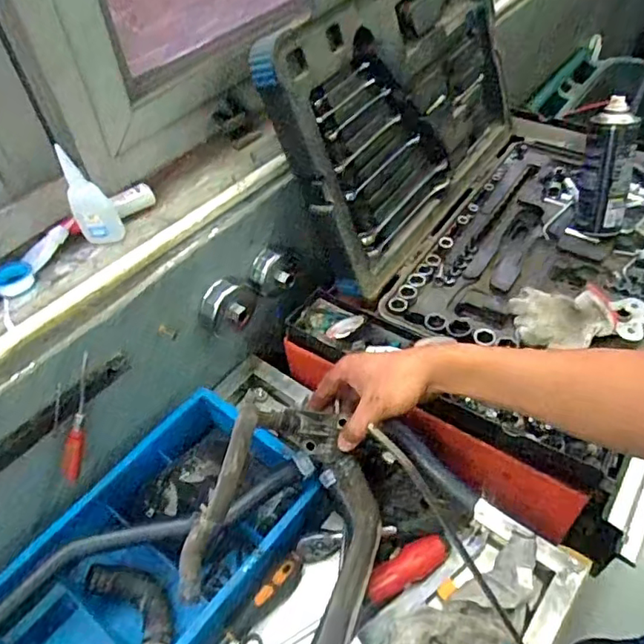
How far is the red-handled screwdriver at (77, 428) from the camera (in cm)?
59.4
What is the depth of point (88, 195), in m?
0.556
